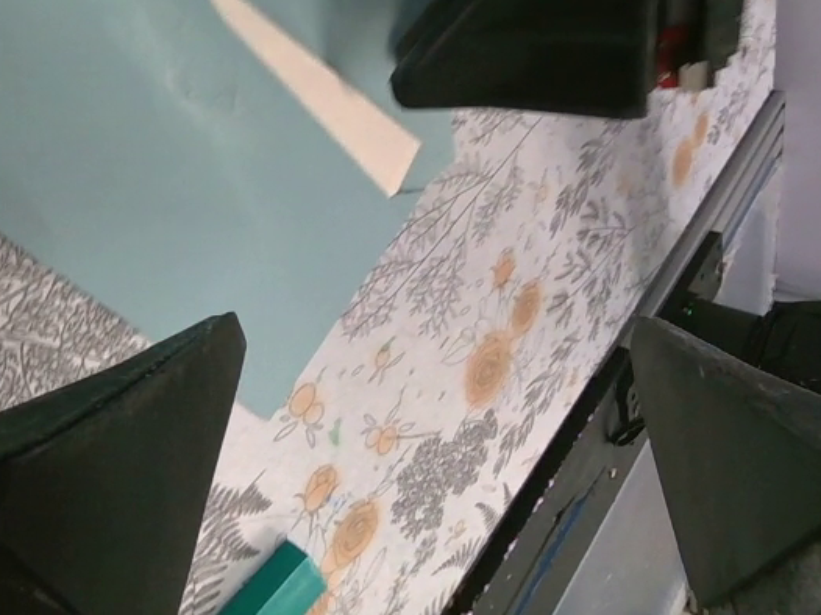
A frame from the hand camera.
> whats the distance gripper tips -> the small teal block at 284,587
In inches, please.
6.3 in
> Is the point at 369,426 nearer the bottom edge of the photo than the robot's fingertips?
yes
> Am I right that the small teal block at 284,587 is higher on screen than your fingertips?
no
